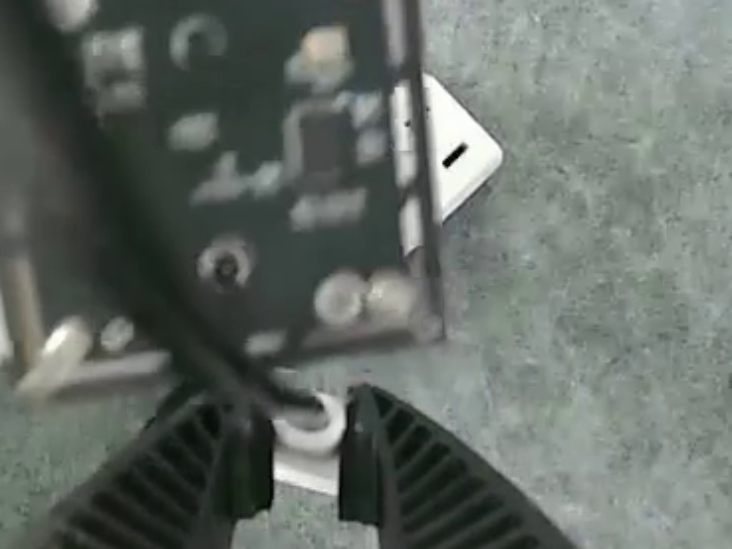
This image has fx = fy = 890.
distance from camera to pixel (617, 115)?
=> 21.8 cm.
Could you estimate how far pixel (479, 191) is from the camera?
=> 21.9 cm.
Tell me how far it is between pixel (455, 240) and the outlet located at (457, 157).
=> 2.8 cm.
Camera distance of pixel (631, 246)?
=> 22.0 cm.
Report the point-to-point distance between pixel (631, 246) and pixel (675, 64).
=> 4.6 cm.
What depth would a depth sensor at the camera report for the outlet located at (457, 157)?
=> 19.8 cm.
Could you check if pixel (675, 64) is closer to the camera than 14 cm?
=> No.
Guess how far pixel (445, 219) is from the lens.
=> 22.0 cm.
